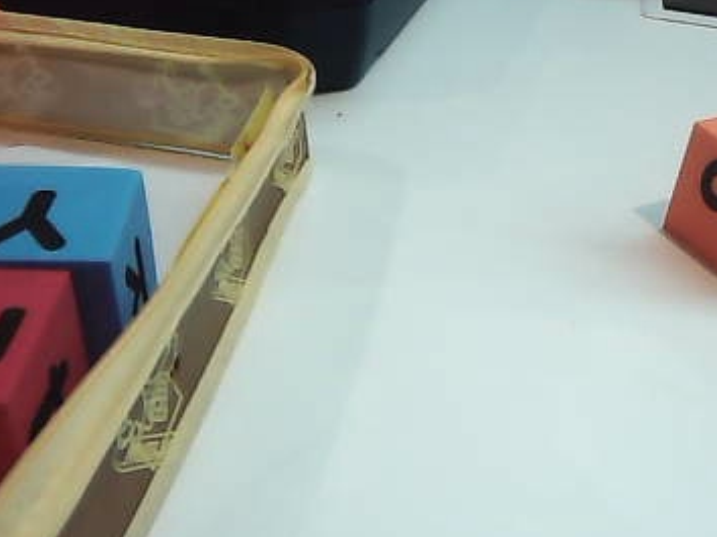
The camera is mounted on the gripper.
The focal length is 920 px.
Input: Range to point (472, 238)? Reply in plain English.
Output: The distance from the camera to point (472, 238) comes out to 36.7 centimetres.
Input: How far from the camera would you say point (233, 361) is? Reply in plain English.
Output: Along the camera's viewing axis, point (233, 361) is 30.2 centimetres out.
Input: If you measured from the camera, how much farther would point (102, 126) be than point (82, 525)? Reply in plain English.
Output: Seen from the camera, point (102, 126) lies further off than point (82, 525) by about 18.9 centimetres.
